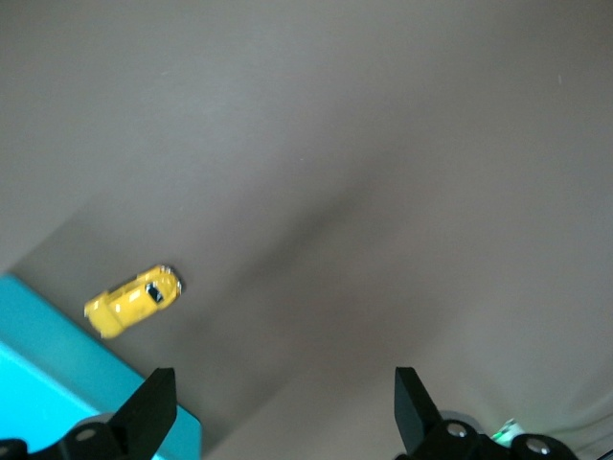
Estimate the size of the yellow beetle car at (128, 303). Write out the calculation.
Real span ≈ 10.7 cm
Opposite edges: (92, 324), (177, 275)
Span in pixels = √((177 - 92)² + (324 - 275)²) = 98 px
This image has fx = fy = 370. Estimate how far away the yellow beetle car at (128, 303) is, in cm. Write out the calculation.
Depth = focal length · real span / span in pixels = 370 · 10.7 / 98 = 40.4 cm
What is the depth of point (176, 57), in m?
0.377
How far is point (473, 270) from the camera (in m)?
0.498
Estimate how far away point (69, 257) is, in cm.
40.7
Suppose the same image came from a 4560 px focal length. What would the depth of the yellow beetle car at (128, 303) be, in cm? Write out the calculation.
Depth = focal length · real span / span in pixels = 4560 · 10.7 / 98 = 497.9 cm
